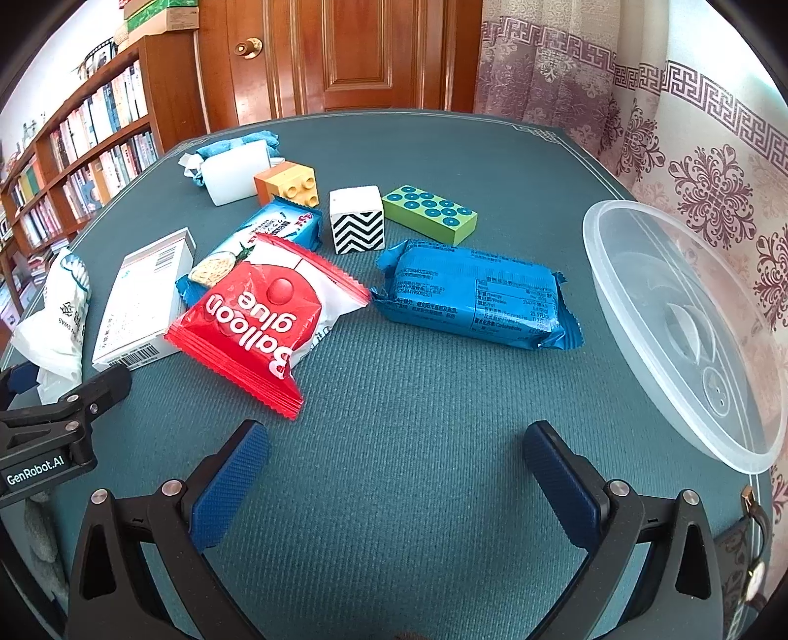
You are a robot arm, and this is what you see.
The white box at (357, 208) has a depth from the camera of 15.6 centimeters.
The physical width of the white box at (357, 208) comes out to 2.9 centimeters.
